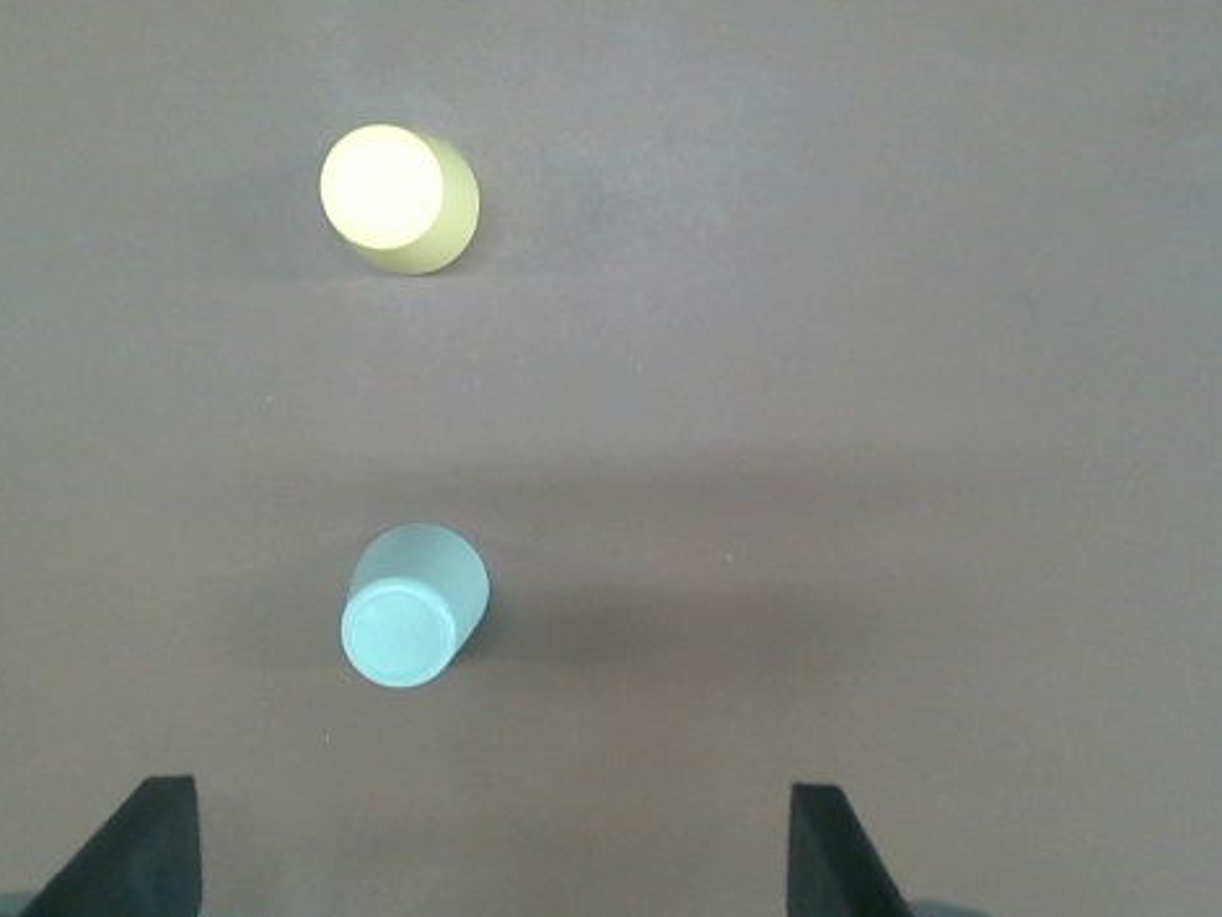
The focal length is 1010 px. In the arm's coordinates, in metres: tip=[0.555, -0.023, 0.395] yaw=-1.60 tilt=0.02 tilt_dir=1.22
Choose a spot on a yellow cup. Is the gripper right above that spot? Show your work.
Yellow cup: pixel (399, 195)
Going straight down, the gripper lands at: (561, 471)
Gap right in the picture ~ -0.070 m
Gap up in the picture ~ 0.140 m
Picture right, in the arm's axes = (cos(yaw), sin(yaw)) = (cos(-1.60), sin(-1.60)) = (-0.029, -1.000)
Picture up, in the arm's axes = (-sin(yaw), cos(yaw)) = (1.000, -0.029)
Move = gap right * picture right + gap up * picture up = -0.070 * (-0.029, -1.000) + 0.140 * (1.000, -0.029) = (0.142, 0.066) m
Target = tip + move = (0.555, -0.023) + (0.142, 0.066) = (0.697, 0.043) m
Distance to move = sqrt(0.142**2 + 0.066**2) = 0.157 m
Lined up (within 0.02 m)? 0.157 >= 0.02, so no
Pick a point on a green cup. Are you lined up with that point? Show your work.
Green cup: pixel (415, 607)
Going straight down, the gripper lands at: (561, 471)
Gap right in the picture ~ -0.068 m
Gap up in the picture ~ -0.055 m
Picture right, in the arm's axes = (cos(yaw), sin(yaw)) = (cos(-1.60), sin(-1.60)) = (-0.029, -1.000)
Picture up, in the arm's axes = (-sin(yaw), cos(yaw)) = (1.000, -0.029)
Move = gap right * picture right + gap up * picture up = -0.068 * (-0.029, -1.000) + (-0.055) * (1.000, -0.029) = (-0.053, 0.070) m
Target = tip + move = (0.555, -0.023) + (-0.053, 0.070) = (0.502, 0.047) m
Distance to move = sqrt((-0.053)**2 + 0.070**2) = 0.088 m
Lined up (within 0.02 m)? 0.088 >= 0.02, so no
